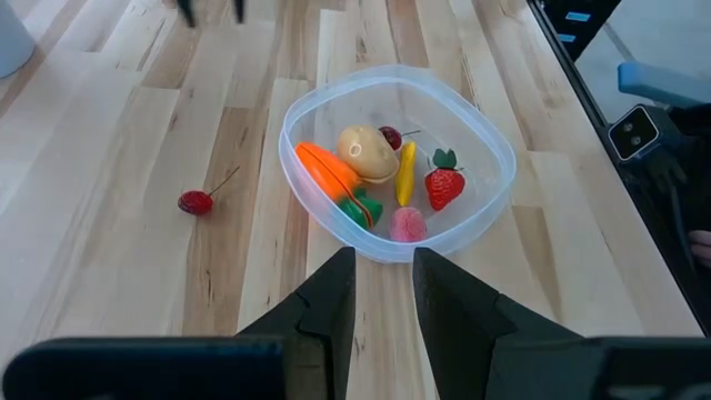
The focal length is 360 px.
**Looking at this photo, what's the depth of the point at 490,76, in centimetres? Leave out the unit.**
43.4

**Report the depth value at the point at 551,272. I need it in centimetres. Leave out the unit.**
29.7

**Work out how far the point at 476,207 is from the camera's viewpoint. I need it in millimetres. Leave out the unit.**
323

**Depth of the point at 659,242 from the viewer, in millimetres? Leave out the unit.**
326

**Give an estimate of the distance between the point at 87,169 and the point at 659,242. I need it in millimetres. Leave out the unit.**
504

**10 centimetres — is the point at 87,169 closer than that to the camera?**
no

